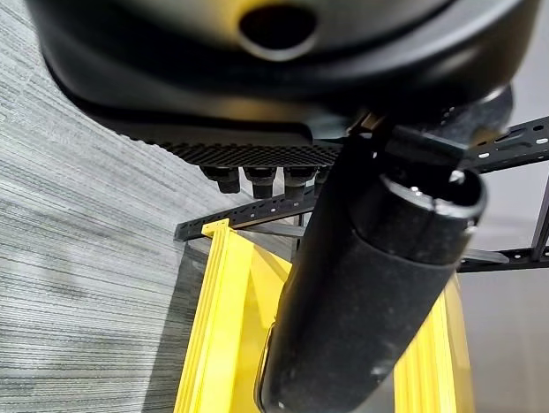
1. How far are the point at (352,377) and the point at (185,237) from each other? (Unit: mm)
629
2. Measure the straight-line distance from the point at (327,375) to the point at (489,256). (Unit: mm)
788
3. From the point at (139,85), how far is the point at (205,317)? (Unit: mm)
530
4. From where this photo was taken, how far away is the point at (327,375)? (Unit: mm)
80
